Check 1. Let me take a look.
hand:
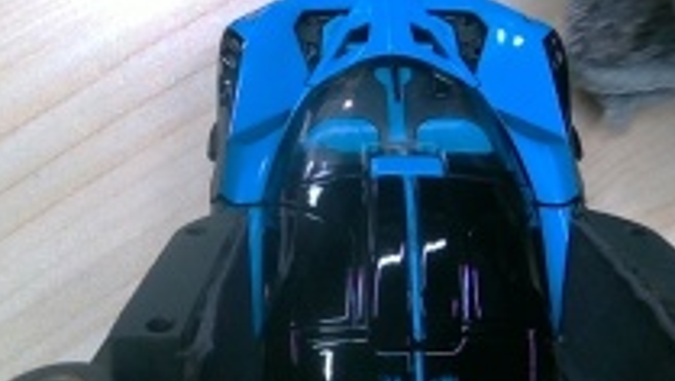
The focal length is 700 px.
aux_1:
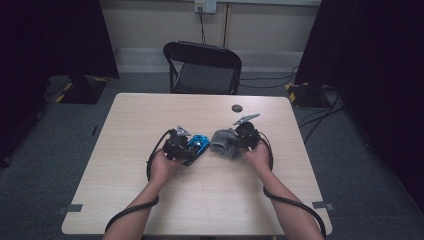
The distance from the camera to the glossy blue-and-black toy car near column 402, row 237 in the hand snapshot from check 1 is 9 cm.
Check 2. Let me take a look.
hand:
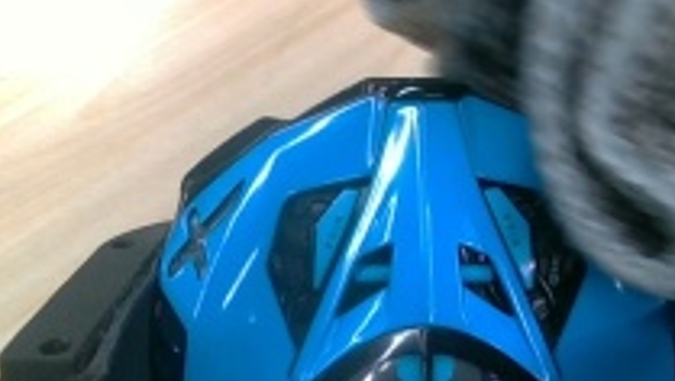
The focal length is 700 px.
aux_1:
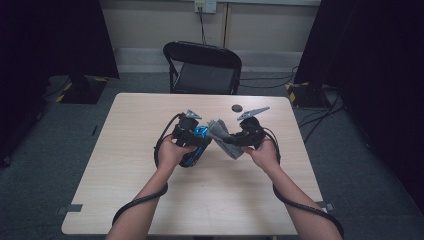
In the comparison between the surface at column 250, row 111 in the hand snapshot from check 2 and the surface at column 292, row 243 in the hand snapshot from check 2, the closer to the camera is the surface at column 292, row 243 in the hand snapshot from check 2.
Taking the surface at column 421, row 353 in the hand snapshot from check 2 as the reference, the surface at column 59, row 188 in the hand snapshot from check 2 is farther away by 15 cm.
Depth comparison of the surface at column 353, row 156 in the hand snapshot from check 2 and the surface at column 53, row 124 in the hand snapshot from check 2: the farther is the surface at column 53, row 124 in the hand snapshot from check 2.
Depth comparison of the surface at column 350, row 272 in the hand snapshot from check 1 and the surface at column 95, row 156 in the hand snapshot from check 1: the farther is the surface at column 95, row 156 in the hand snapshot from check 1.
